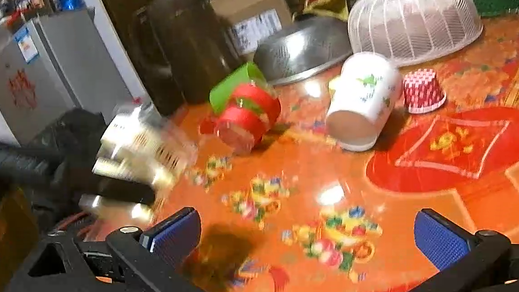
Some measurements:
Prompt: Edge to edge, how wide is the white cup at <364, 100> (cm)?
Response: That'd be about 6.1 centimetres.

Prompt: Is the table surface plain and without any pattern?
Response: No, it has a pattern.

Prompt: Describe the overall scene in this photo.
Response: A tilted view shows a shiny orange table covering with colourful floral patterns and several cups and containers on it. Dark gripper fingers with blue pads reach in from the bottom edge, and a blurry pale object is at the left. A mesh dome, a dark rounded metal item and a cardboard box are toward the back.

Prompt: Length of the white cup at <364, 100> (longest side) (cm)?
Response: Somewhere around 10.1 centimetres.

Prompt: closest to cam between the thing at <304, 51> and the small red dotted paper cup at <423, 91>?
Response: The small red dotted paper cup, by the look of it.

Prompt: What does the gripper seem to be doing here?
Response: Possibly handling items on a table

